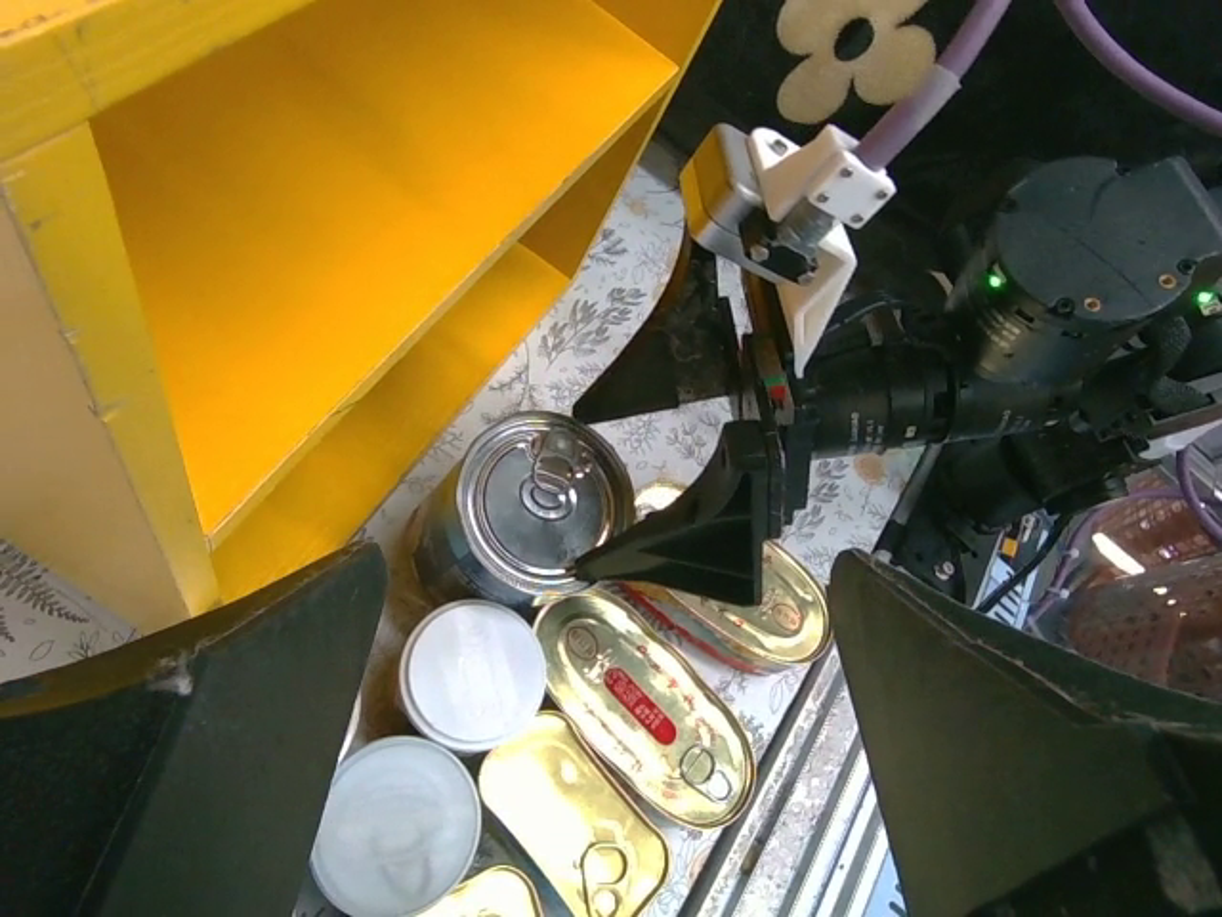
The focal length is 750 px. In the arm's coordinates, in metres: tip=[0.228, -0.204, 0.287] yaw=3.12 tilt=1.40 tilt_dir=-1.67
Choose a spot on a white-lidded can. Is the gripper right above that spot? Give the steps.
White-lidded can: pixel (472, 667)
Going straight down, the gripper lands at: (426, 728)
Gap right in the image ≈ 0.017 m
Gap up in the image ≈ 0.026 m
Image right, in the arm's axes = (cos(yaw), sin(yaw)) = (cos(3.12), sin(3.12)) = (-1.000, 0.022)
Image up, in the arm's axes = (-sin(yaw), cos(yaw)) = (-0.022, -1.000)
Move = gap right × image right + gap up × image up = 0.017 × (-1.000, 0.022) + 0.026 × (-0.022, -1.000) = (-0.018, -0.026) m
New position = tip + move = (0.228, -0.204) + (-0.018, -0.026) = (0.210, -0.230) m
Length of the move = √((-0.018)² + (-0.026)²) = 0.032 m
Lined up (within 0.02 m)? 0.032 ≥ 0.02, so no
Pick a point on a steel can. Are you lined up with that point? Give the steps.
Steel can: pixel (537, 495)
Going straight down, the gripper lands at: (426, 728)
Gap right in the image ≈ 0.032 m
Gap up in the image ≈ 0.096 m
Image right, in the arm's axes = (cos(yaw), sin(yaw)) = (cos(3.12), sin(3.12)) = (-1.000, 0.022)
Image up, in the arm's axes = (-sin(yaw), cos(yaw)) = (-0.022, -1.000)
Move = gap right × image right + gap up × image up = 0.032 × (-1.000, 0.022) + 0.096 × (-0.022, -1.000) = (-0.034, -0.095) m
New position = tip + move = (0.228, -0.204) + (-0.034, -0.095) = (0.194, -0.299) m
Length of the move = √((-0.034)² + (-0.095)²) = 0.101 m
Lined up (within 0.02 m)? 0.101 ≥ 0.02, so no
